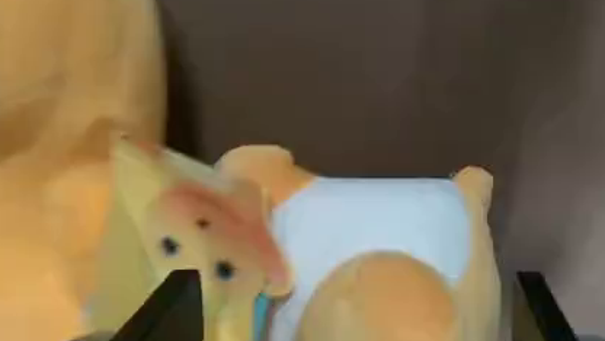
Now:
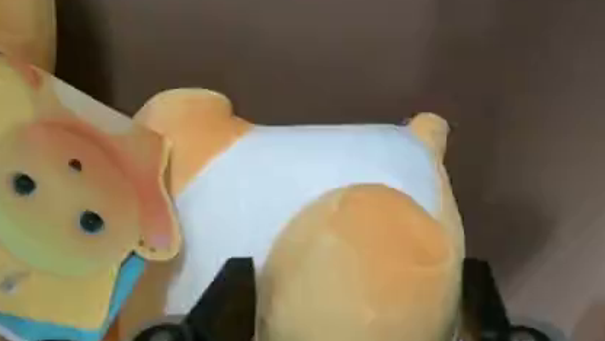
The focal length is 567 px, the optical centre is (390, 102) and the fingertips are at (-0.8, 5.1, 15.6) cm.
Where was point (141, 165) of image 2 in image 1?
[250, 216]
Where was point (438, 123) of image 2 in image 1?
[482, 175]
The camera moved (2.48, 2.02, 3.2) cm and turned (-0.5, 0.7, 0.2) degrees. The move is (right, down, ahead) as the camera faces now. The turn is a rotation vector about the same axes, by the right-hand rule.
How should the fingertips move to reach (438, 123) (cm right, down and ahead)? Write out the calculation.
Match in image 1: (482, 175)
Lens distortion: small
Without the rotation = (482, 175) rotated by (0.5, -0.7, -0.2) degrees = (475, 170)
Disparity in y = 170 − 123 = 47 px
Pixels from centre = 170 − 102 = 68 px
Depth = (focal length × move down − pixels from centre × move ahead) / disparity = (567 × 2.02 − 68 × 3.2) / 47 = (1145.34 − 217.6) / 47 = 927.74 / 47 = 19.7 cm
Right of the camera = (x − centre x) × depth / focal length = (438 − 390) × 19.7 / 567 = 1.7 cm
Down from the camera = (y − centre y) × depth / focal length = (123 − 102) × 19.7 / 567 = 0.7 cm
Offset = (right, down, depth) − fingertips = (1.7, 0.7, 19.7) − (-0.8, 5.1, 15.6) = (2.5, -4.4, 4.1) cm
Between the fingers? no
